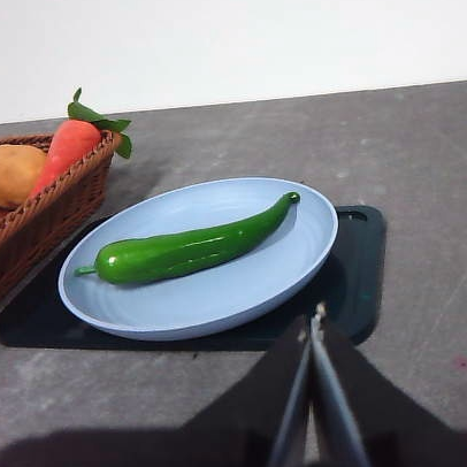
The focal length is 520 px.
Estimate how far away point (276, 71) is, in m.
0.742
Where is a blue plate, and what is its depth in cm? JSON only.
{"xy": [281, 272], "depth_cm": 37.0}
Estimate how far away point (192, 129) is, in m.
0.694
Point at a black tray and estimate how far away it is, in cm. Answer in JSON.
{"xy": [361, 272], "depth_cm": 35.8}
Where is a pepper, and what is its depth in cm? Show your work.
Location: (189, 247)
Opposite edges: (98, 273), (281, 221)
Size in pixels = √((281 - 98)² + (273 - 221)²) = 190 px
Physical size ≈ 13.8 cm
Distance = focal length · physical size / size in pixels = 520 · 13.8 / 190 = 37.8 cm
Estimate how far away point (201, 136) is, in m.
0.666
